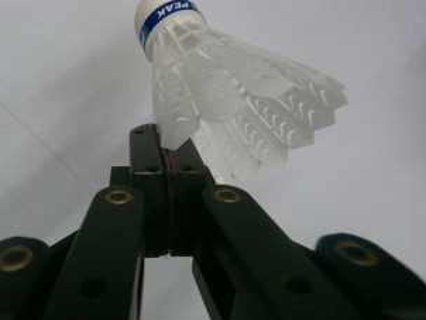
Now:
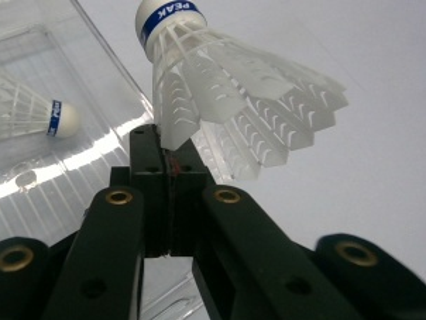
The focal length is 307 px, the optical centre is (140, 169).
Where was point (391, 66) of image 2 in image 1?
[321, 53]
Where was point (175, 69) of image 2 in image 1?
moved
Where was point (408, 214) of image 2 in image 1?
hidden
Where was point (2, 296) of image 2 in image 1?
on the gripper
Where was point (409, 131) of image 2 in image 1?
[354, 166]
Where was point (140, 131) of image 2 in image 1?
on the gripper
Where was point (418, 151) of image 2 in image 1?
[368, 197]
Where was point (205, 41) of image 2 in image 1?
moved
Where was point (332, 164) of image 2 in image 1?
hidden
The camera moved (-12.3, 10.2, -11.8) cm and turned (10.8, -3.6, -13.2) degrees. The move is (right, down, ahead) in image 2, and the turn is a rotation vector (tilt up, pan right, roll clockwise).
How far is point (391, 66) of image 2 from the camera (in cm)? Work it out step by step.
Same point in image 1: (321, 53)
Lens distortion: small
Corrected for the turn = (321, 53) rotated by (-10.8, 3.6, 13.2) degrees = (356, 157)
Parallax in y = 157 - 66 = 91 px
Pixels from centre = 157 - 169 = -12 px
Depth = (focal length · move down - pixels from centre · move ahead) / parallax = (307 · 10.2 - (-12) · (-11.8)) / 91 = (3131.4 - 141.6) / 91 = 2989.8 / 91 = 32.9 cm
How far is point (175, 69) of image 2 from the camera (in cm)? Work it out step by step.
Same point in image 1: it moved, so can't triangulate
Depth by eye ≈ 10.3 cm
